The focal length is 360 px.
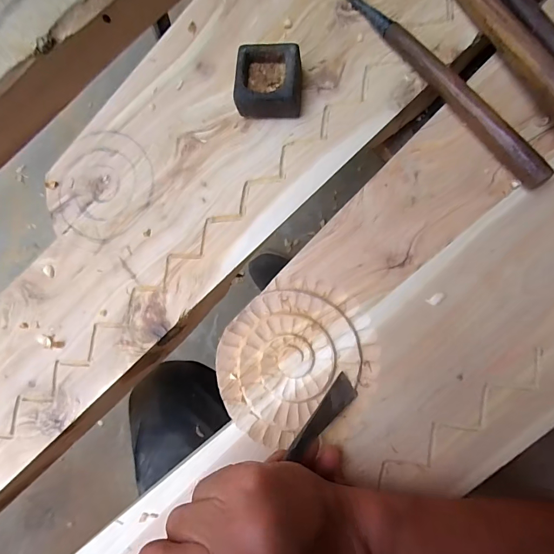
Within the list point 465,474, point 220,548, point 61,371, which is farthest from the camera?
point 61,371

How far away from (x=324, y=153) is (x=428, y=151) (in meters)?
0.08

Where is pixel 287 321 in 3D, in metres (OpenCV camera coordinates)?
(0.008, 0.033, 0.272)

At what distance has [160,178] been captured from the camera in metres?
0.30

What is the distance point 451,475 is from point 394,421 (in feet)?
0.16

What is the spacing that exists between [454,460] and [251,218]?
22.6cm

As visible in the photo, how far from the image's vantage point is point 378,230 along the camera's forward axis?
0.27 meters

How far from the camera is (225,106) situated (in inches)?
11.86

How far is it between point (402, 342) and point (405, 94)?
187 mm

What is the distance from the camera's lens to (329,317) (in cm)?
27.0

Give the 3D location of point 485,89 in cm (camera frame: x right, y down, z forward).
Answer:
(15.5, -13.9, 26.6)

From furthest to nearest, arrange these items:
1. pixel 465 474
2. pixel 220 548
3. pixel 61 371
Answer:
pixel 61 371 > pixel 465 474 > pixel 220 548

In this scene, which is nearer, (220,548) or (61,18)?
(220,548)

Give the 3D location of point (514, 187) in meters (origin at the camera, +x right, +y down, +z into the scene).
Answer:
(0.170, -0.064, 0.257)

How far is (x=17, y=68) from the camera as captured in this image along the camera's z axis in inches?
12.74

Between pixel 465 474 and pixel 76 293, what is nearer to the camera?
pixel 465 474

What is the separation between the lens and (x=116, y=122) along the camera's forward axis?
318 millimetres

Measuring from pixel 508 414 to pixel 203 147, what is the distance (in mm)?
303

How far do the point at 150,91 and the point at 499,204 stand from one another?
29.8 cm

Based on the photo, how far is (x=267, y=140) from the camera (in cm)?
29.0

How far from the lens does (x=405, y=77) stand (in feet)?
0.91

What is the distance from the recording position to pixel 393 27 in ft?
0.89
